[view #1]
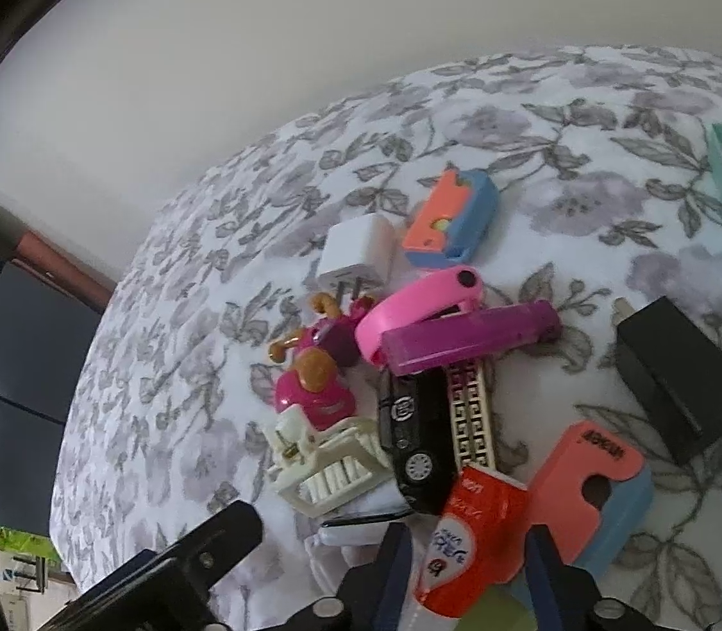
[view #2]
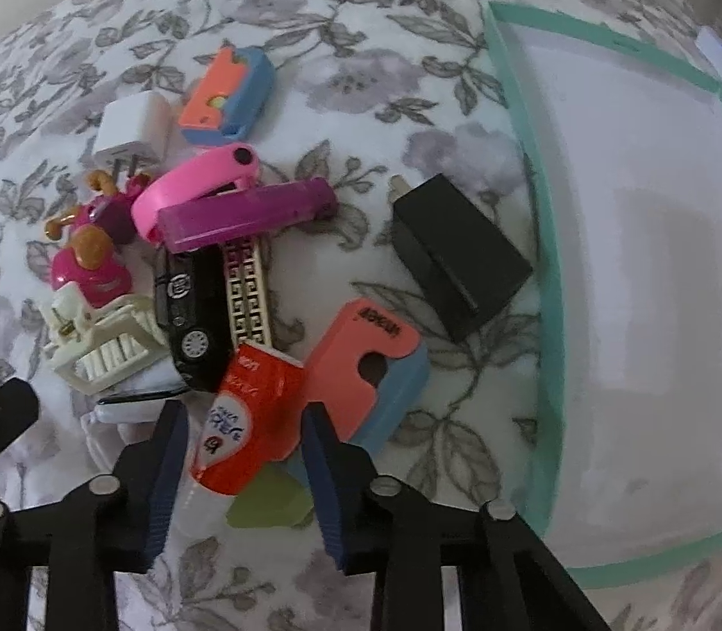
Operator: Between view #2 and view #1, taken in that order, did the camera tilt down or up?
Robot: up
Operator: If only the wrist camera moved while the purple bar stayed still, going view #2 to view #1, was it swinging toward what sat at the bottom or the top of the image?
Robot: the top
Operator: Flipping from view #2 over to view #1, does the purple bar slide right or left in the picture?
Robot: right
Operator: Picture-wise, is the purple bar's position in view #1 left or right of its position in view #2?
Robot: right
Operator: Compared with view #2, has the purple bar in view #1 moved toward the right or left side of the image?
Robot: right
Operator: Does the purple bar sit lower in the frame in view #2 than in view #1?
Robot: no
